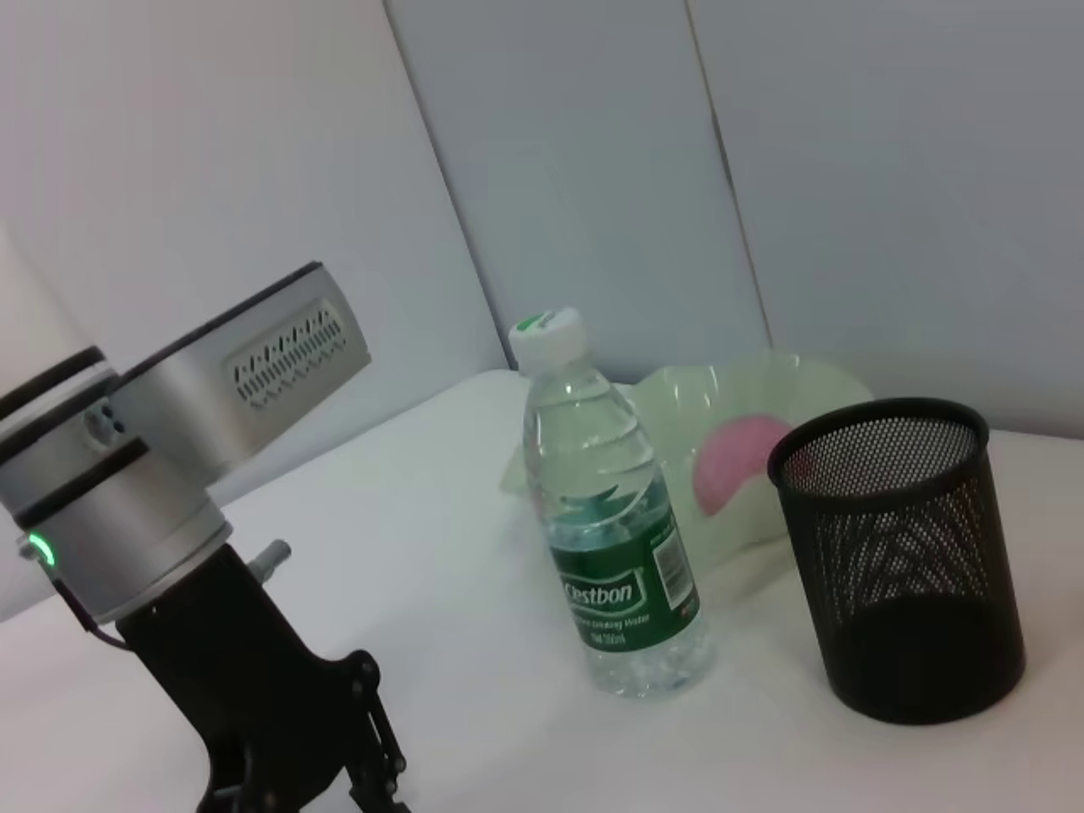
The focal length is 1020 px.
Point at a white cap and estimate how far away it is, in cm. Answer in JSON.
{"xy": [547, 339], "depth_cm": 41.9}
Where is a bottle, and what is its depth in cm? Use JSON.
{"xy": [600, 498], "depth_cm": 43.7}
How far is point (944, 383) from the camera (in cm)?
62.2
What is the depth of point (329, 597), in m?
0.670
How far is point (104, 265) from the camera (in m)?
0.839
